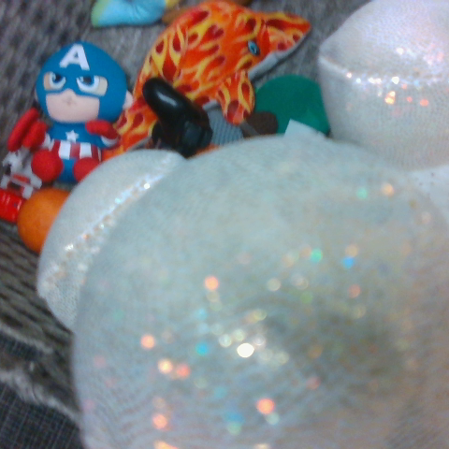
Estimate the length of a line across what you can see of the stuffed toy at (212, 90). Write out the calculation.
Physical size ≈ 12.8 cm
Edge pixels: (153, 48), (246, 115)
Size in pixels = √((246 - 153)² + (115 - 48)²) = 115 px
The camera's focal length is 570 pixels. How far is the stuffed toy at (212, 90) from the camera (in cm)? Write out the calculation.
Depth = focal length · physical size / size in pixels = 570 · 12.8 / 115 = 63.4 cm
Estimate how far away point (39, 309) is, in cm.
50.1
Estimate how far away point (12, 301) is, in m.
0.485
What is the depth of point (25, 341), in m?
0.422
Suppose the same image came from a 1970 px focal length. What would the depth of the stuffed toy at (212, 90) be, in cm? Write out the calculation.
Depth = focal length · physical size / size in pixels = 1970 · 12.8 / 115 = 219.3 cm
